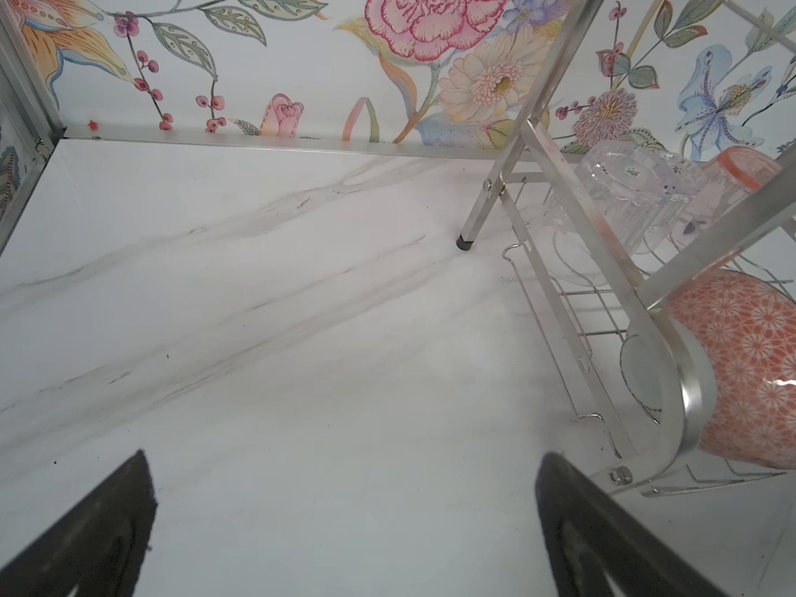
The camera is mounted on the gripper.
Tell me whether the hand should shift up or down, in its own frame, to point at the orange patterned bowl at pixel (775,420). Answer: down
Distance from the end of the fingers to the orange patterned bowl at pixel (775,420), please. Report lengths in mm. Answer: ~263 millimetres
